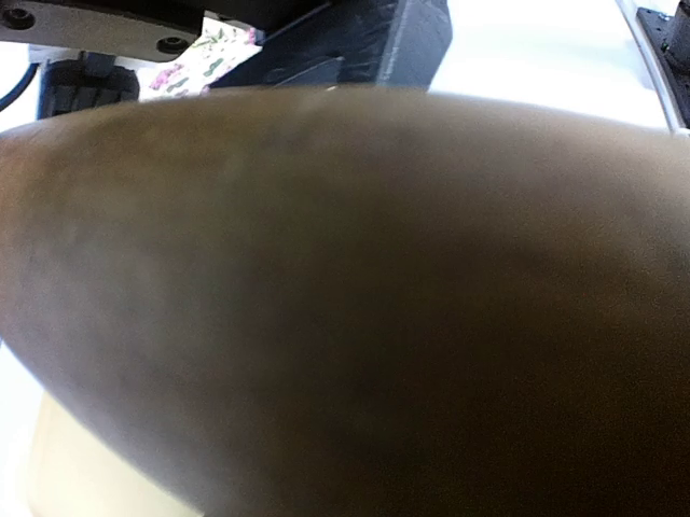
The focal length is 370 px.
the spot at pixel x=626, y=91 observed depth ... 24.9 centimetres.
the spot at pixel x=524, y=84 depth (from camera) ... 27.9 centimetres.
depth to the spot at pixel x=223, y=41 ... 42.8 centimetres.
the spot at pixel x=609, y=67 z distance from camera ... 26.4 centimetres.
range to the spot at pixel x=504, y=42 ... 30.7 centimetres.
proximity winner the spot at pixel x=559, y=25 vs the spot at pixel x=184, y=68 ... The spot at pixel x=559, y=25.
